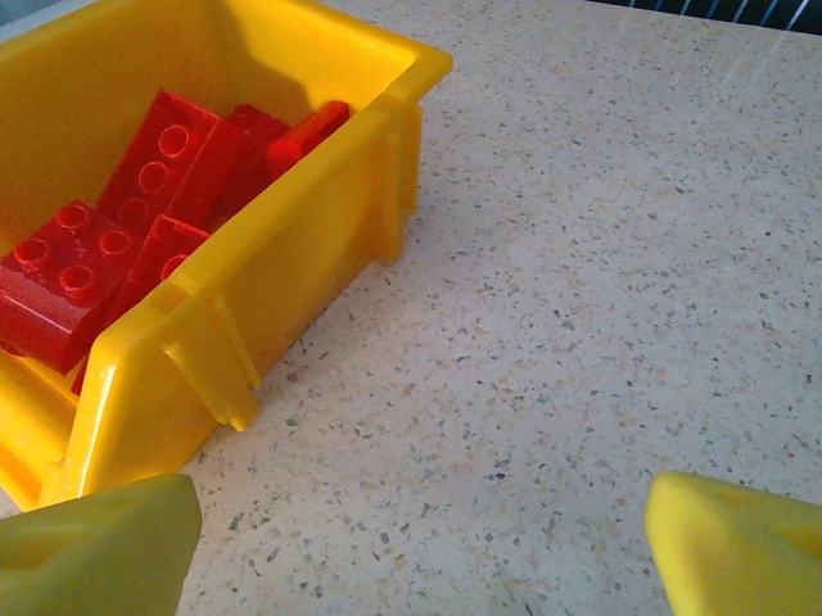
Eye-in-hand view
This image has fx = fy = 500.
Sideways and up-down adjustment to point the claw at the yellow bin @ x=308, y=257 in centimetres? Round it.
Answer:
left by 3 cm, up by 2 cm
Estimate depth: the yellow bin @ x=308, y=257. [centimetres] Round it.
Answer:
16 cm
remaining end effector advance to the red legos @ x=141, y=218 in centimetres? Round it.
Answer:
12 cm
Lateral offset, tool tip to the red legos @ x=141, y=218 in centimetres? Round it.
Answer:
left by 10 cm
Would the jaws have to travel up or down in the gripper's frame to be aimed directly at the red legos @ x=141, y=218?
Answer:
up
